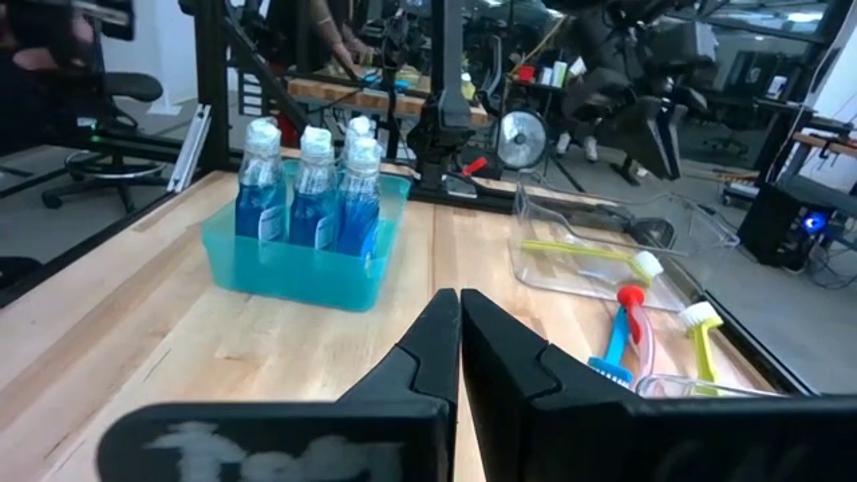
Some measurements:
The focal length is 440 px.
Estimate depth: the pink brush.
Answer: 51.2 cm
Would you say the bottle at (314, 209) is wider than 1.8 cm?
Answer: yes
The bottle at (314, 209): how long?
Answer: 11.1 cm
